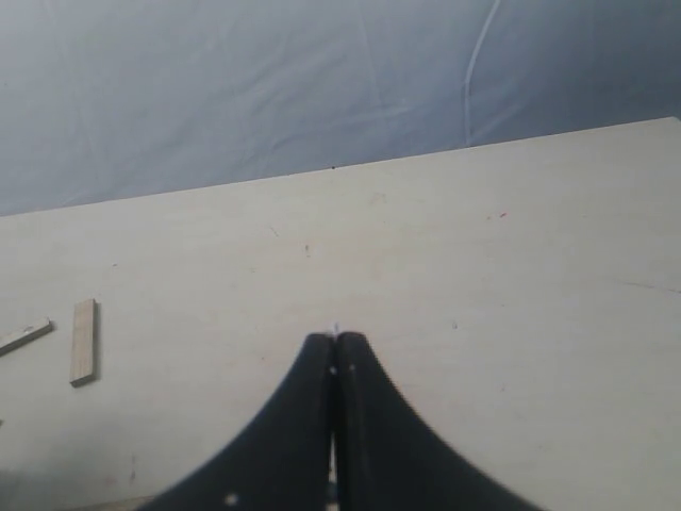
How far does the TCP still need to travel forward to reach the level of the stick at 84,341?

11.9 inches

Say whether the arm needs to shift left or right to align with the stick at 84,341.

left

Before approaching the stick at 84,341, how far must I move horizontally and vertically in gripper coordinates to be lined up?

left 8.6 inches, down 7.0 inches

